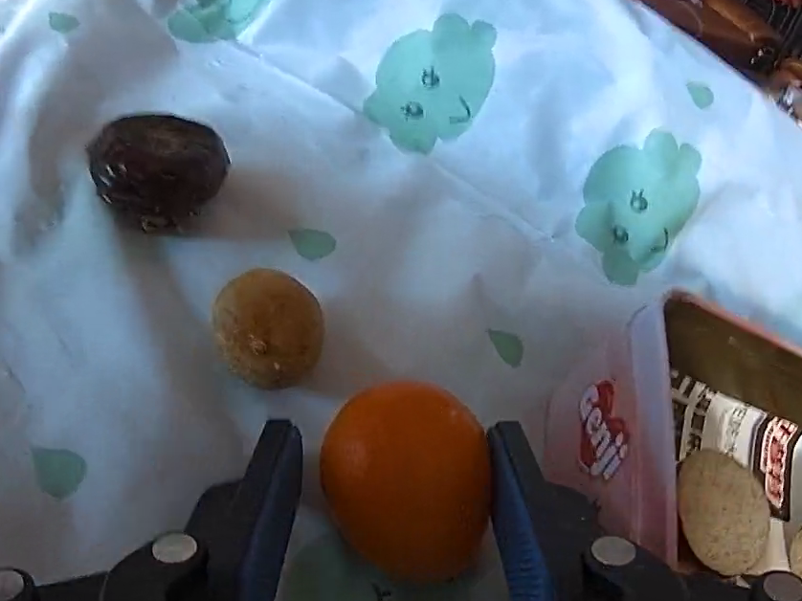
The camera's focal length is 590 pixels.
4 cm: is the small yellow-brown fruit seen at 269,327 wider than that?

No

Estimate depth: the dark wrinkled fruit seen at 159,174.

13.9 cm

Is the small yellow-brown fruit seen at 269,327 or the orange the nearer one?

The orange

